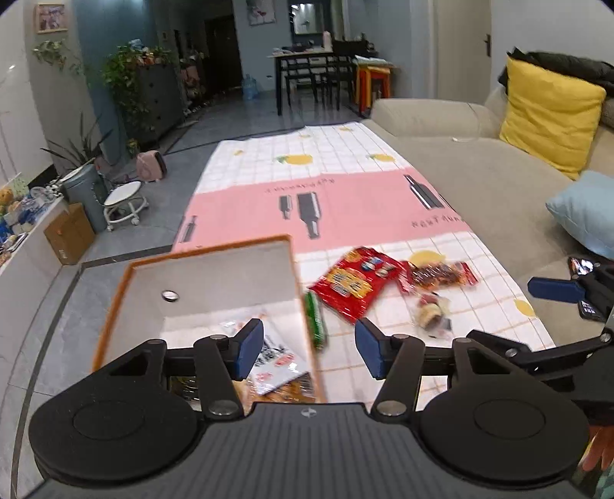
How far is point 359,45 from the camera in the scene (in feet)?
8.202

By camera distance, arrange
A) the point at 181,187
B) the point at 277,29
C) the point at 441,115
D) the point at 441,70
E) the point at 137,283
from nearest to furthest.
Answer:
the point at 137,283, the point at 441,115, the point at 181,187, the point at 441,70, the point at 277,29

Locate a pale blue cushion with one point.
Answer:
(586,210)

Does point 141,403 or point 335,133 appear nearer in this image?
point 141,403

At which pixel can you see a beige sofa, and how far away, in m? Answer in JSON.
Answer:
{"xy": [480, 173], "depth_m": 0.686}

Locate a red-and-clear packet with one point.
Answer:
(441, 275)

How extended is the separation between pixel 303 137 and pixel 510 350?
0.971 metres

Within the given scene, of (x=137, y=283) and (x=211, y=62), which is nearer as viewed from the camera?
(x=137, y=283)

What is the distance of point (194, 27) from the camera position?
3.910m

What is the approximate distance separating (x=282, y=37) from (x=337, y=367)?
517.6cm

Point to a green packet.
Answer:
(316, 320)

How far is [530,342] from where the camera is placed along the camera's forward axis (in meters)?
0.299

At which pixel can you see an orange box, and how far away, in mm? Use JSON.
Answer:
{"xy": [114, 303], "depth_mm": 268}

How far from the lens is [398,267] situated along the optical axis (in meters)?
0.413

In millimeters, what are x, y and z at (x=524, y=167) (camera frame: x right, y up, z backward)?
(712, 293, -713)

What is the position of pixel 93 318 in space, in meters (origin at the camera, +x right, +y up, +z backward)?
(-0.894, -0.259, -0.928)

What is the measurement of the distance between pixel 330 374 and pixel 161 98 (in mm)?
3573

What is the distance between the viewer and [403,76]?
7.400 feet

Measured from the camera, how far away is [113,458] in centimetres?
3.5

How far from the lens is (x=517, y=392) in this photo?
0.051 meters

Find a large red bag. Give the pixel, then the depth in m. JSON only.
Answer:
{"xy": [355, 282], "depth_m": 0.391}

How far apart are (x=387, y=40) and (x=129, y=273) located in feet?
10.463

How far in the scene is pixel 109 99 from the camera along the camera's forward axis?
6.606ft
